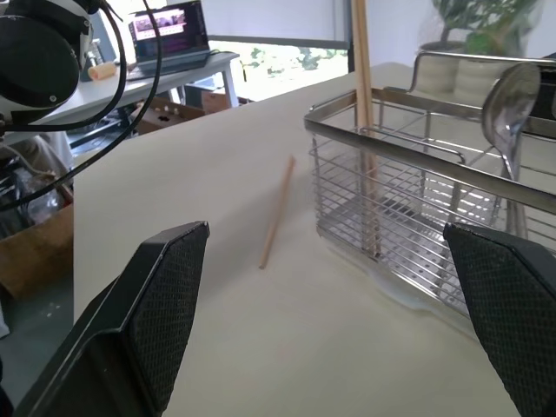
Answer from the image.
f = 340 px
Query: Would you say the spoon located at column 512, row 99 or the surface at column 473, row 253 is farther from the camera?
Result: The spoon located at column 512, row 99
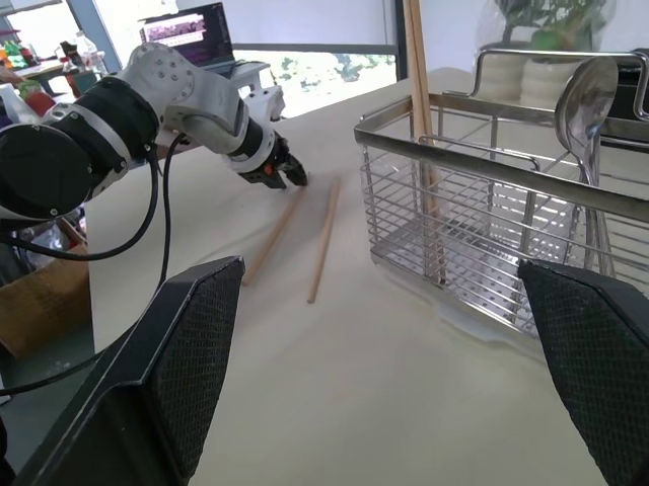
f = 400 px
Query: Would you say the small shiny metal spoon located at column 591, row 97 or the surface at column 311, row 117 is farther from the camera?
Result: The surface at column 311, row 117
